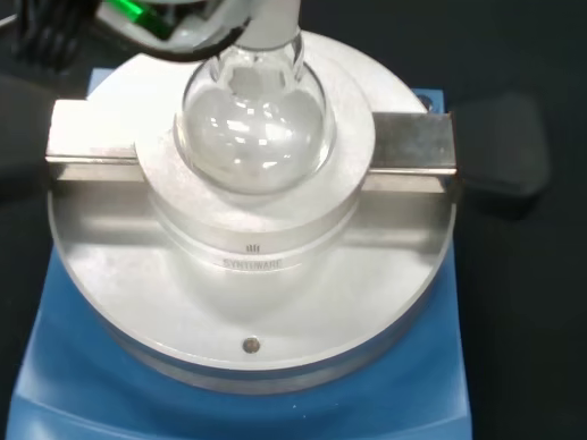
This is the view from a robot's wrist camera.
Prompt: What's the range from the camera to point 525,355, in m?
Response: approximately 0.322 metres

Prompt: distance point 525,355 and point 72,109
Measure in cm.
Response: approximately 22.5 centimetres

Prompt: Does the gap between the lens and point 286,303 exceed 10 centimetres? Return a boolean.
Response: true

